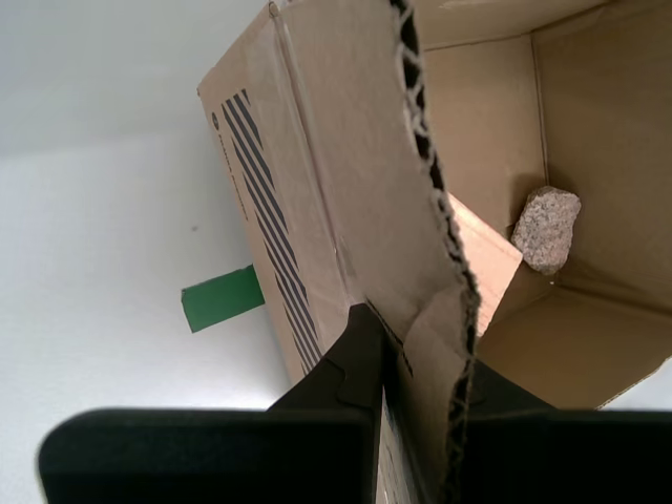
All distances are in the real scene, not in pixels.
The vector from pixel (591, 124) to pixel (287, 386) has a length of 27 cm.
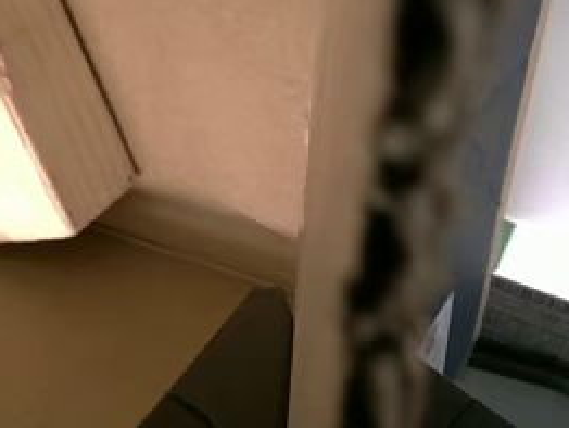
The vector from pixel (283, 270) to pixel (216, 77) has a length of 6 cm.
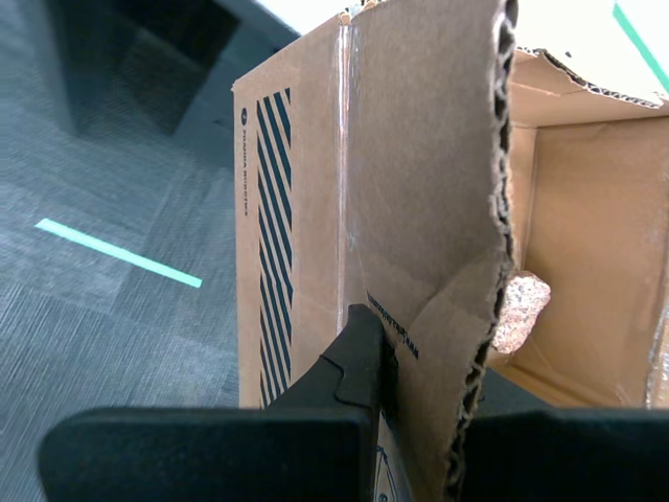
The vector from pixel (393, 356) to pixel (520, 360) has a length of 31 cm.
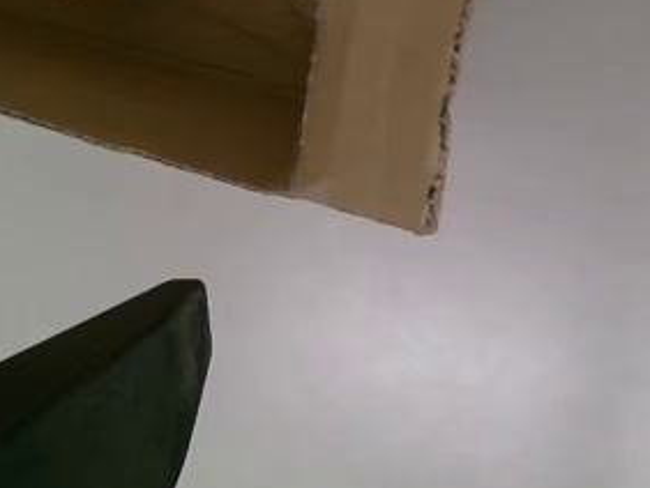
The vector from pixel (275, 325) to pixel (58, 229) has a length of 11 cm.
